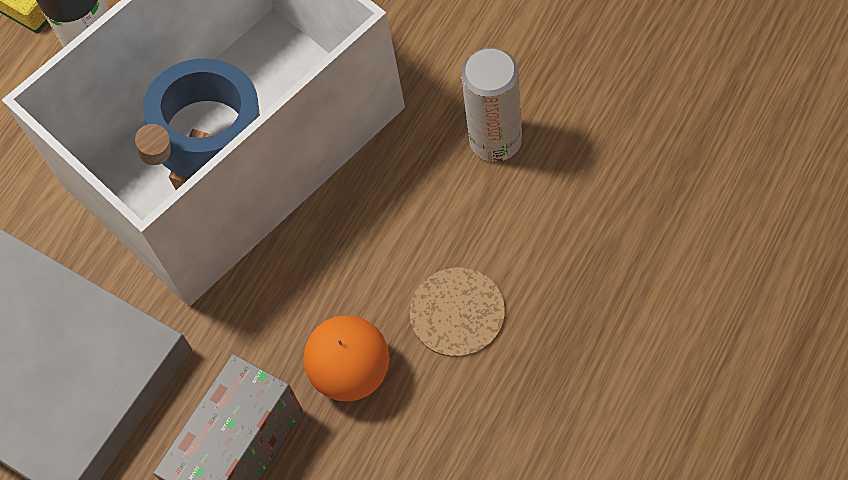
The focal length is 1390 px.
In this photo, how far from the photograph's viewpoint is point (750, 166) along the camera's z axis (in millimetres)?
1364

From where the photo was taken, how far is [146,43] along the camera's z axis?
1366mm

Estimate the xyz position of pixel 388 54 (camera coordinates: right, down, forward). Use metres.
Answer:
(-0.034, -0.177, 1.329)

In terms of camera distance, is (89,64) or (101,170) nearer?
(89,64)

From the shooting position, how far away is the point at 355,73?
130.5cm

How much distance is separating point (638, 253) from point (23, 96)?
0.59 meters

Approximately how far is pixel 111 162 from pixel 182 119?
0.09m

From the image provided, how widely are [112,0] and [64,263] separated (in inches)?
12.40

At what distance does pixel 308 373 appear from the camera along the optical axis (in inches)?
49.61

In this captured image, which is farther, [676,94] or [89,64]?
[676,94]

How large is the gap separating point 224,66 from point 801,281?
58.6 centimetres

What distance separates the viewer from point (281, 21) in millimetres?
1484

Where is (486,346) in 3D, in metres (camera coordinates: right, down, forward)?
(0.059, 0.100, 1.307)

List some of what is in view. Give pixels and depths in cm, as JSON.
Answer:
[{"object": "cylinder", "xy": [153, 144], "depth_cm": 126.8}]

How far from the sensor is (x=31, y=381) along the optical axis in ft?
4.24

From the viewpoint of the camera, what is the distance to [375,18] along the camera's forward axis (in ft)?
4.18

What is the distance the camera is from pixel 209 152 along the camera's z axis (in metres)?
1.30
